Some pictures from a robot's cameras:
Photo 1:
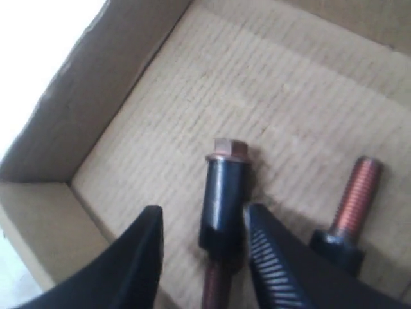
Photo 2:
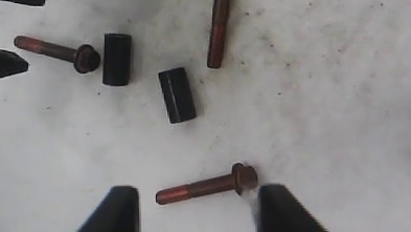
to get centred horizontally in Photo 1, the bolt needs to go left.
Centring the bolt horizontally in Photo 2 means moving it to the right.
